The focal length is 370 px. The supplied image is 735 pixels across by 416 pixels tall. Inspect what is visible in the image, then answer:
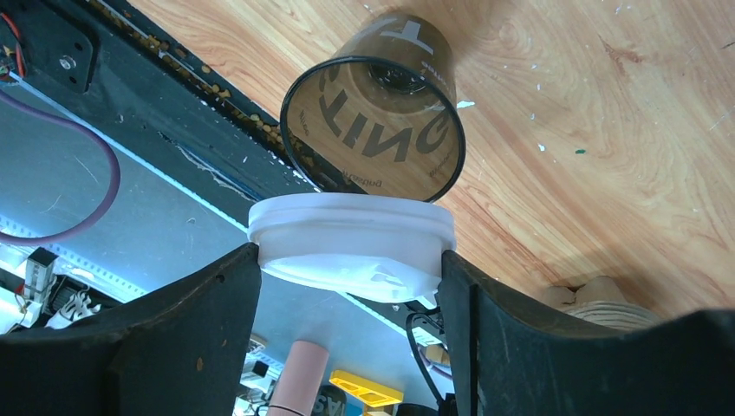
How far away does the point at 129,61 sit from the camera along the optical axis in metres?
0.294

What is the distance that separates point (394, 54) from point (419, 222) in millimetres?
73

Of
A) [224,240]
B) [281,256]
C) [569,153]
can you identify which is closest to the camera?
[281,256]

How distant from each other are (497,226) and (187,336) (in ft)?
0.937

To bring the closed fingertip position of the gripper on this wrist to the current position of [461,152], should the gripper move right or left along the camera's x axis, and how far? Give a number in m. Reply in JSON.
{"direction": "right", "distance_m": 0.049}

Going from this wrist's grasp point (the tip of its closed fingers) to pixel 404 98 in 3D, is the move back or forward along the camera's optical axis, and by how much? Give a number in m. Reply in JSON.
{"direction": "forward", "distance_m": 0.100}

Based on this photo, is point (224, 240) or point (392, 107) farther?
point (224, 240)

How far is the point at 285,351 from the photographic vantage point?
2.240 feet

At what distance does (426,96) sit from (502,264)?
0.648 feet

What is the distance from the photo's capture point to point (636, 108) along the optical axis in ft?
0.733

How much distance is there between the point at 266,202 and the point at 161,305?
0.174ft

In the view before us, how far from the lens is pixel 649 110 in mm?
222

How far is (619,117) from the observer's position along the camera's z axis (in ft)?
0.755

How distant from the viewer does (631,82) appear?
0.214 meters

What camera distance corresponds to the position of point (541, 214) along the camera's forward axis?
11.87 inches

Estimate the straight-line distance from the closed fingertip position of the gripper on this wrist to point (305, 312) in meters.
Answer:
0.422

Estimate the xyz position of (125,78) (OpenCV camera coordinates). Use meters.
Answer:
(-0.198, -0.106, 0.306)

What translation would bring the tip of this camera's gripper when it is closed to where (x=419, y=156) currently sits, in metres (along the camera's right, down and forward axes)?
(0.039, -0.047, 0.069)

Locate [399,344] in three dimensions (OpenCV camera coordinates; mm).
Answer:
(51, 201, 539)

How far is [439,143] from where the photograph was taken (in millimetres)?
210

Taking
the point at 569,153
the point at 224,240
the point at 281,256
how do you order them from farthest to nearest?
the point at 224,240, the point at 569,153, the point at 281,256

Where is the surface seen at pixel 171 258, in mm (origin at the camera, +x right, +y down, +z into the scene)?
(-270, 74, 518)

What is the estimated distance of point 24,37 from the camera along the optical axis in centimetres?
29.4

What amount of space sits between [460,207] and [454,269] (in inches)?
8.30

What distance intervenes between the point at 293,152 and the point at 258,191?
192 mm

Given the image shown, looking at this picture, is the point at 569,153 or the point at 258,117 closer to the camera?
the point at 569,153

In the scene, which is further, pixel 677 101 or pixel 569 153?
pixel 569 153
